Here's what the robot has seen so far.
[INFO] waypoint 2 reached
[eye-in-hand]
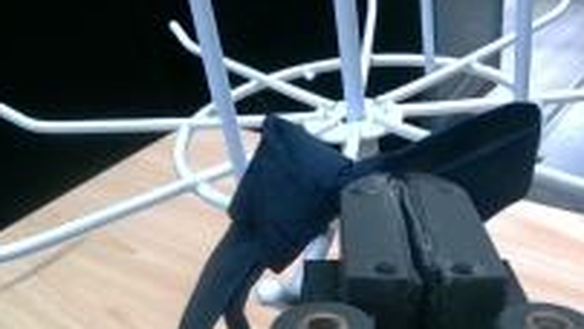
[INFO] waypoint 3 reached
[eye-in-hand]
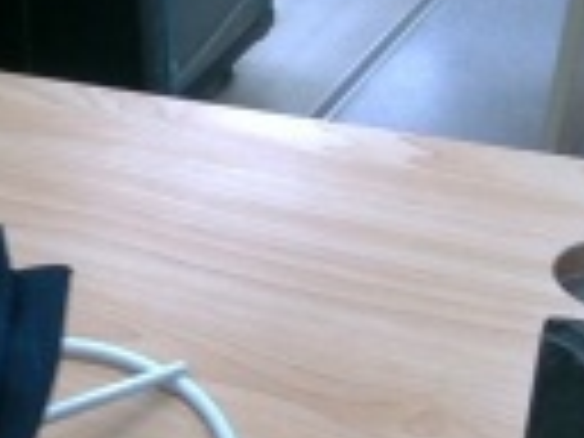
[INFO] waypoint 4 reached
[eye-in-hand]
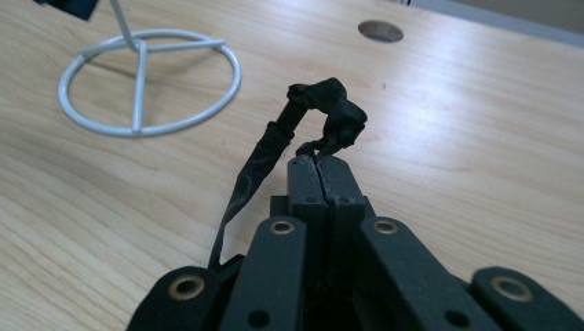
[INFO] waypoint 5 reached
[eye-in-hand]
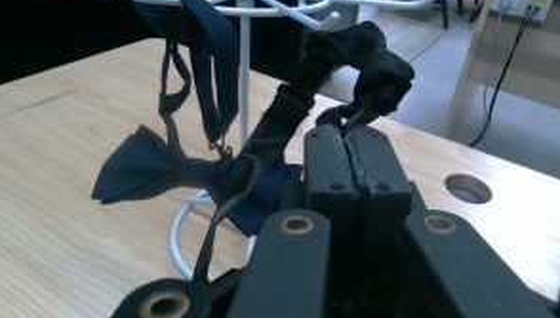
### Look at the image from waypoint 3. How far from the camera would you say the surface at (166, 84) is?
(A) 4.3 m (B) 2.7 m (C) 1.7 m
C

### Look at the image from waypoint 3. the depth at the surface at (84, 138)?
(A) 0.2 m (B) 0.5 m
B

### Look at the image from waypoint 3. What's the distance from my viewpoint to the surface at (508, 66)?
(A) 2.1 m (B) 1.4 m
A

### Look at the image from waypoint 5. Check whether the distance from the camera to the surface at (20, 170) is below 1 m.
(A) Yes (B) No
A

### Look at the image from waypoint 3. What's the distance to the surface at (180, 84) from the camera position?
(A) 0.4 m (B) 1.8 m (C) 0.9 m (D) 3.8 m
B

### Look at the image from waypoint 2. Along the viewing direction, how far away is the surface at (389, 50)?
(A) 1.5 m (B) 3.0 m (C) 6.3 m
A

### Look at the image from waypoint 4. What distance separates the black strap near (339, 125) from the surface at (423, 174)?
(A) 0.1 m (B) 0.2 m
A

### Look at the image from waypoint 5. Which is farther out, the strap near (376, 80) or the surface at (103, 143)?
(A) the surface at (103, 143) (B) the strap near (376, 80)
A

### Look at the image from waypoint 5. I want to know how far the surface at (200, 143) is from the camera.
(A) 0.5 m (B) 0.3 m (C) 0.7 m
A

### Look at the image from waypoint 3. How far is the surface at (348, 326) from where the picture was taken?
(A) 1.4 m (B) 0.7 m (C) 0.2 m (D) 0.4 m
D

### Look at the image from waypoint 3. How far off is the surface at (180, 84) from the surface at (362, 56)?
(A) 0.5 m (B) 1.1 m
A

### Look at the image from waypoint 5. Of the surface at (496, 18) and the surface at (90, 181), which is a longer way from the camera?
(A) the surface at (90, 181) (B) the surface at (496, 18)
B

